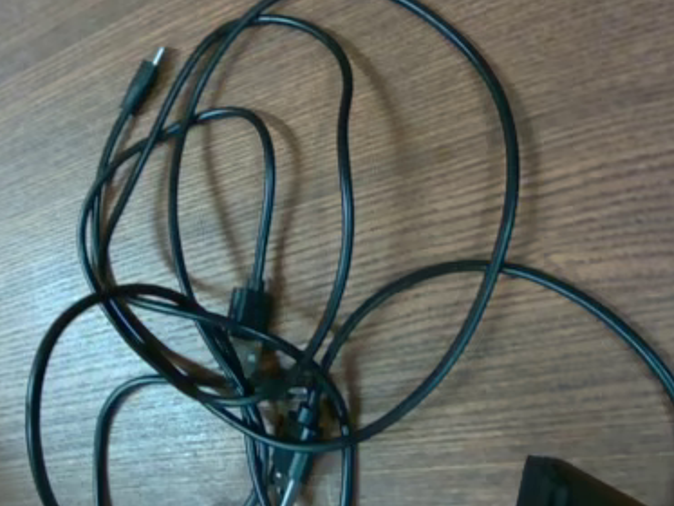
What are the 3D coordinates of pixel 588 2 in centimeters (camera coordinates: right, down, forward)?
(7.1, -7.2, 18.2)

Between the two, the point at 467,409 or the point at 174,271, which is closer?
the point at 467,409

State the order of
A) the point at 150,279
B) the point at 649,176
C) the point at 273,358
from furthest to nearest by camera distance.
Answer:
the point at 150,279
the point at 273,358
the point at 649,176

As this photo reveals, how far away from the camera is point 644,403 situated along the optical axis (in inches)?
6.44

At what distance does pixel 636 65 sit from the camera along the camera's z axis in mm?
176

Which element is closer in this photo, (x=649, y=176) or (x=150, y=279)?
(x=649, y=176)

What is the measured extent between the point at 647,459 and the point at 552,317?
0.138 ft

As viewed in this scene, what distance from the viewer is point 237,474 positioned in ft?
0.633

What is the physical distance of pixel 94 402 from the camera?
8.42 inches

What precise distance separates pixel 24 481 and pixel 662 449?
220mm

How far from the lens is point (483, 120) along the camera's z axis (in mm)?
186

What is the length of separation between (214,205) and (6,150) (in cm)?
11.4

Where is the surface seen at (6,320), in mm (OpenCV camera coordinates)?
(-142, 29, 233)

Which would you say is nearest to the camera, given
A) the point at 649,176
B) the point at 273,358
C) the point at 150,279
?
the point at 649,176

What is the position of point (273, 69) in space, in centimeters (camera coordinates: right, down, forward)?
(-2.3, -6.6, 21.1)

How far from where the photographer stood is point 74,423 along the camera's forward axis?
0.215 m

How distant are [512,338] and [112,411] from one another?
0.469 ft

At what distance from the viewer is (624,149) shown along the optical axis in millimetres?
174

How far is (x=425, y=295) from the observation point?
184 millimetres

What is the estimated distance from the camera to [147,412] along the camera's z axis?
20.6cm

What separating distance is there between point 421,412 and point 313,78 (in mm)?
116

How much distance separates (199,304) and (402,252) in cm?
7.3

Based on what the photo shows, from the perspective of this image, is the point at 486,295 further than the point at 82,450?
No
